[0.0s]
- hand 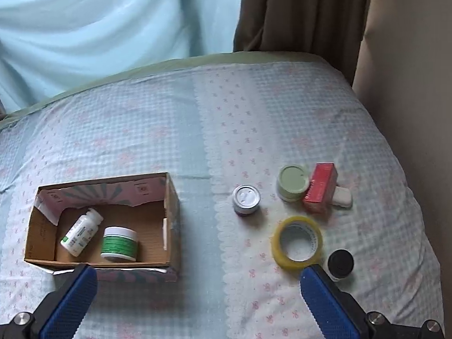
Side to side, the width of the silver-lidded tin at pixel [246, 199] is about 55 mm.
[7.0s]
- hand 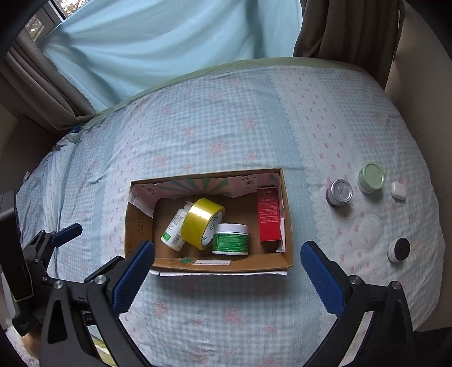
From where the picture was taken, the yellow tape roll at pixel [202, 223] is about 293 mm away.
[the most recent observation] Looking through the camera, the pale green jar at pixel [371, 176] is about 290 mm away.
